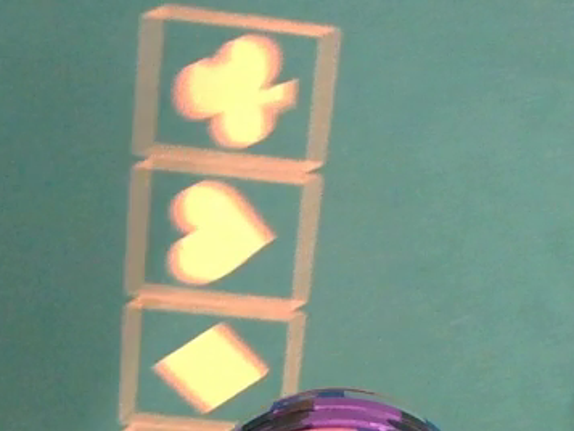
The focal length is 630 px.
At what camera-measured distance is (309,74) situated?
200 millimetres

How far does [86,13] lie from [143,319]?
9.6 centimetres

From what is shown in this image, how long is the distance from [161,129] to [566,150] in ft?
0.427

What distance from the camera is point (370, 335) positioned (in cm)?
20.9

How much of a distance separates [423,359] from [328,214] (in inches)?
2.34

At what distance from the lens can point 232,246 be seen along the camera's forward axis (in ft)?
0.678

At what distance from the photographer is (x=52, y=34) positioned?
201 millimetres

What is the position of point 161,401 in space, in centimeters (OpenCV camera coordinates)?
(-4.3, 6.3, 21.3)

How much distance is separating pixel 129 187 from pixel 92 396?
7.2cm

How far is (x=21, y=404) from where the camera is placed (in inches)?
8.42

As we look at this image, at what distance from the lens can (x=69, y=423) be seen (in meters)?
0.214

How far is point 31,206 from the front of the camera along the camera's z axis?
206 millimetres

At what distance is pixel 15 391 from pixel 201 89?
118 mm

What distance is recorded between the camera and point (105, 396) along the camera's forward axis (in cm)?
21.3

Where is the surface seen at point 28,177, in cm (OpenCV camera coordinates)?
(-8.1, -1.1, 20.5)

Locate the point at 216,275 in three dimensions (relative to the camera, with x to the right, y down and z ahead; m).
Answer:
(-0.023, 0.020, 0.208)

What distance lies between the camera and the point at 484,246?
0.673ft

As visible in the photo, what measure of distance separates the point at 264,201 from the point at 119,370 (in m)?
0.075
